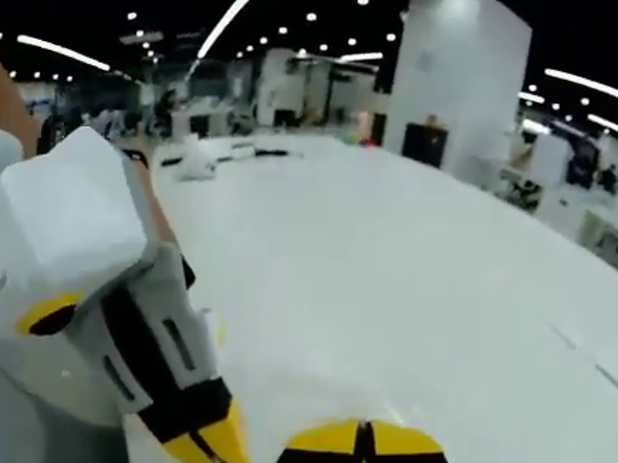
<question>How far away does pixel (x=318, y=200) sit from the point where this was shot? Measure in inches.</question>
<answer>roughly 28.4 in</answer>
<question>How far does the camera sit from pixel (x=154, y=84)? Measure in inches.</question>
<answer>roughly 163.3 in</answer>
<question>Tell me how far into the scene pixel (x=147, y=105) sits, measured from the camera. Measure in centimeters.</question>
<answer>roughly 420.7 cm</answer>
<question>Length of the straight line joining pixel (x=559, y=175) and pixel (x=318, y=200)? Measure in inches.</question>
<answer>roughly 78.3 in</answer>
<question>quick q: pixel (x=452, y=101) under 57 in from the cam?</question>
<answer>no</answer>
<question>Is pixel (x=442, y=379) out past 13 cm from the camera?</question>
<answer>yes</answer>
